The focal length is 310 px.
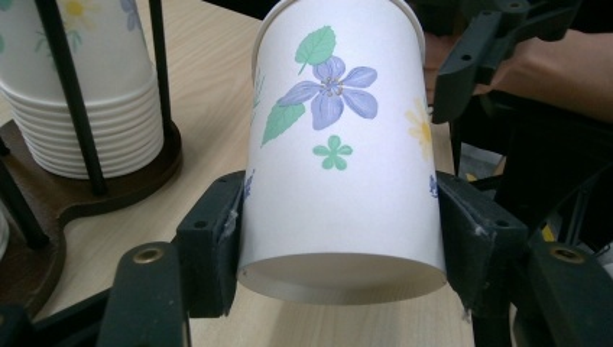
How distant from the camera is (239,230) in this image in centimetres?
7.7

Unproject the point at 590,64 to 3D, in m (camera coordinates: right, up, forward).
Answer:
(0.234, 0.090, 0.257)

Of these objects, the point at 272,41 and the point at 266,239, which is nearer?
the point at 266,239

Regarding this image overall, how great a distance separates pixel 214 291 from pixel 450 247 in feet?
0.188

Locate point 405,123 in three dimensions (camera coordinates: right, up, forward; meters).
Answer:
(0.023, 0.012, 0.074)

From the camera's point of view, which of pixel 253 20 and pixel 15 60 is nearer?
pixel 15 60

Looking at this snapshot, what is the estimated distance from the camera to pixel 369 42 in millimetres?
78

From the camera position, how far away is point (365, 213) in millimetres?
63

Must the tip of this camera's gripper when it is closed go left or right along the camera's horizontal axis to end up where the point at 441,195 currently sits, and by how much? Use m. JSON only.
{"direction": "right", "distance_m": 0.025}

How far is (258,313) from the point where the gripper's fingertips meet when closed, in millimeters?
87

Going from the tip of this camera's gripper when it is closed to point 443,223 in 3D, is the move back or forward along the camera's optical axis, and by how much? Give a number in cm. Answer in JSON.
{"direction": "back", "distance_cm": 3.3}

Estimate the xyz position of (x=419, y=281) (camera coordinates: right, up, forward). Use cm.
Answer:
(2.8, -2.7, 7.8)

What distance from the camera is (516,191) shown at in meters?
0.375

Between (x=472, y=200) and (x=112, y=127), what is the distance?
17.3 cm

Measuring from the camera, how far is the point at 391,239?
0.063 m

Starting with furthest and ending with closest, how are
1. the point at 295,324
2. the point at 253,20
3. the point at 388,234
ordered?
the point at 253,20 > the point at 295,324 > the point at 388,234

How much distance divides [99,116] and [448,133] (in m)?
0.323

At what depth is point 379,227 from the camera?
0.063 meters

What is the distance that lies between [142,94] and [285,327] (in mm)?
147

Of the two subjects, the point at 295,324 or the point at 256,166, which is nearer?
the point at 256,166

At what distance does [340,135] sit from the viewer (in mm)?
69

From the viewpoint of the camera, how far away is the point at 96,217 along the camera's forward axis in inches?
7.01

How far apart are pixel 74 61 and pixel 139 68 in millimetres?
31

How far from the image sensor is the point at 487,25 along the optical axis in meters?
0.111

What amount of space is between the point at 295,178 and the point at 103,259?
0.483 feet

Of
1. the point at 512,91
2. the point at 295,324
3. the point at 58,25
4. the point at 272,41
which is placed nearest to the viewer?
the point at 272,41

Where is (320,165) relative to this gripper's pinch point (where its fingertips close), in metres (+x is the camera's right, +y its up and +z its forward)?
(-0.007, 0.009, -0.047)
